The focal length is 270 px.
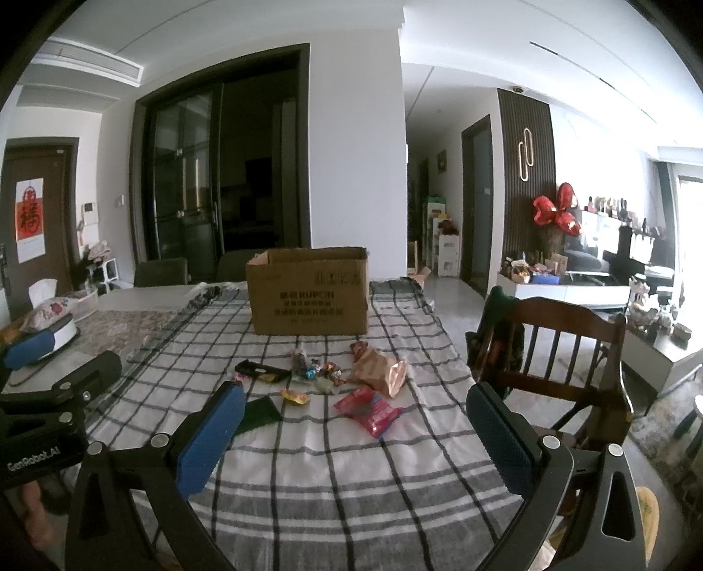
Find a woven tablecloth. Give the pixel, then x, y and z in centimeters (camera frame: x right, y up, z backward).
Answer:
[334, 466], at (-2.2, -16.8, -24.2)

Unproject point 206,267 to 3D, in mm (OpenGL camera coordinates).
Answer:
(-1128, 264, -1825)

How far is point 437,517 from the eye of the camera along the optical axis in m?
0.176

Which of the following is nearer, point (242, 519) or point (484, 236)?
point (242, 519)

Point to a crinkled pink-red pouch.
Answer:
[369, 411]

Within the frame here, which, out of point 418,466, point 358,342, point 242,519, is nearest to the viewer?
point 242,519

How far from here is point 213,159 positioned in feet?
5.067

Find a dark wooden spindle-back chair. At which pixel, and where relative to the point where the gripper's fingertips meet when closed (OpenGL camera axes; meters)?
(567, 352), offset (1.696, -0.360, -1.529)

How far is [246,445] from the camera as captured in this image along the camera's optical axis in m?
0.263

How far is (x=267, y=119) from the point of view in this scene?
60.02 inches

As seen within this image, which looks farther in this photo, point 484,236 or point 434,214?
point 434,214

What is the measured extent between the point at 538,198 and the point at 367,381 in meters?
2.684

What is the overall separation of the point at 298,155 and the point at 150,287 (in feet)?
3.761

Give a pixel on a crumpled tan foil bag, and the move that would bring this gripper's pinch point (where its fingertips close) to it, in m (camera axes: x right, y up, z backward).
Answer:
[378, 369], offset (0.030, -0.056, -0.235)

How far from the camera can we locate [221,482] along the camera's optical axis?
207 mm

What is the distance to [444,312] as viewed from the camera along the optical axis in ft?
8.217

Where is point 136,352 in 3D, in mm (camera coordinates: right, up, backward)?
(-472, -109, -437)

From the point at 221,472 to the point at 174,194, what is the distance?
2147 millimetres

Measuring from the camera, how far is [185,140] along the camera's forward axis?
4.858 feet

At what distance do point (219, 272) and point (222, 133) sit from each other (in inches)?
50.26

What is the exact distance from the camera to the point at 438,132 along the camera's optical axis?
351.4 centimetres
